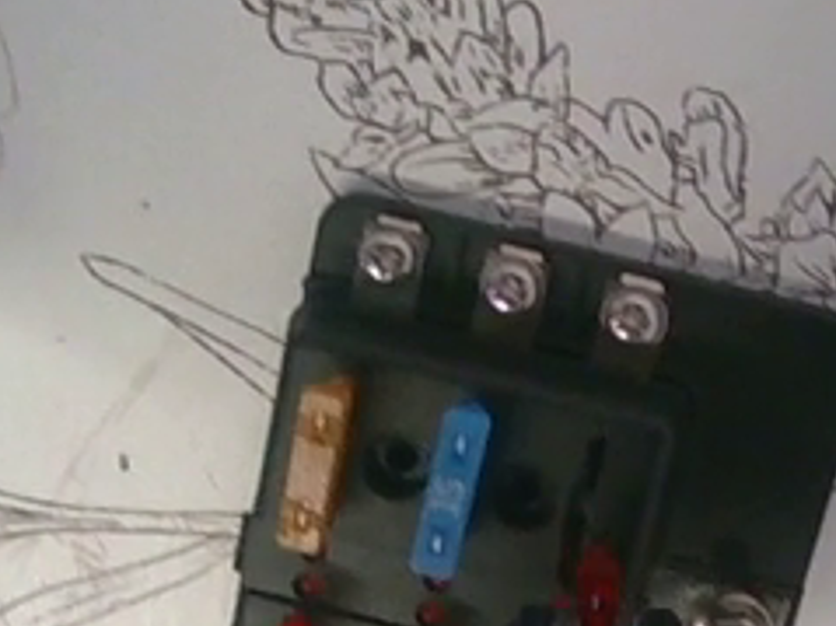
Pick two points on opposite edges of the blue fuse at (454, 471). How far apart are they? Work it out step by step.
Physical size ≈ 2.1 cm
Edges: (431, 577), (470, 400)
Apparent size = √((470 - 431)² + (577 - 400)²) = 181 px
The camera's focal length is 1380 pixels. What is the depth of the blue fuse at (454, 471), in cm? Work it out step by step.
Depth = focal length × physical size / apparent size = 1380 × 2.1 / 181 = 16.0 cm
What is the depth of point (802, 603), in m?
0.184
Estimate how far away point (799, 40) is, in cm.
16.6
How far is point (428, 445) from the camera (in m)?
0.167
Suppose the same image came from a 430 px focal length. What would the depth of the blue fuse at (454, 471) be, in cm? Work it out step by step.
Depth = focal length × physical size / apparent size = 430 × 2.1 / 181 = 5.0 cm
